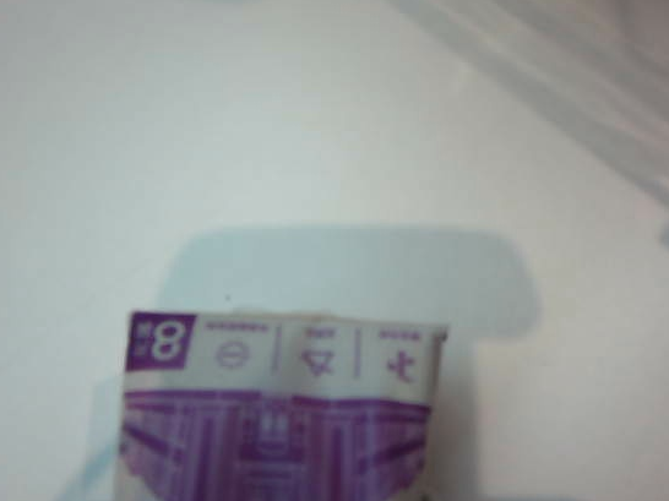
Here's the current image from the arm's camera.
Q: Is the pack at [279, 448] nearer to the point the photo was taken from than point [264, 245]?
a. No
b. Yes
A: b
